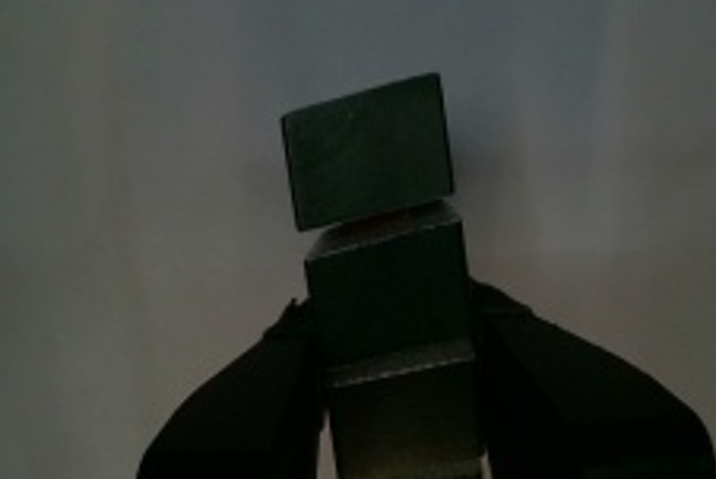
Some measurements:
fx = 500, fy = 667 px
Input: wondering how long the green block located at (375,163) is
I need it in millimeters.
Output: Approx. 30 mm
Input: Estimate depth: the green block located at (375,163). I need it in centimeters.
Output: Approx. 9.5 cm
